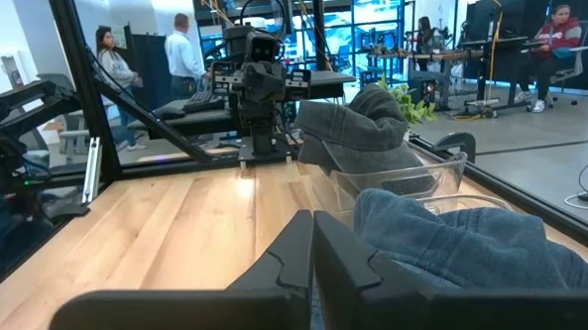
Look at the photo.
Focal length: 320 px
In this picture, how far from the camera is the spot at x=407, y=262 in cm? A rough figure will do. 16
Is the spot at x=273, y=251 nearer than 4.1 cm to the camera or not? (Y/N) N
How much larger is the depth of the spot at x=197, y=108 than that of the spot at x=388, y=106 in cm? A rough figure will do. 69
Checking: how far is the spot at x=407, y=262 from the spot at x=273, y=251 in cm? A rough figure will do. 10
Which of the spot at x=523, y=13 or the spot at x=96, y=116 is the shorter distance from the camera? spot at x=96, y=116
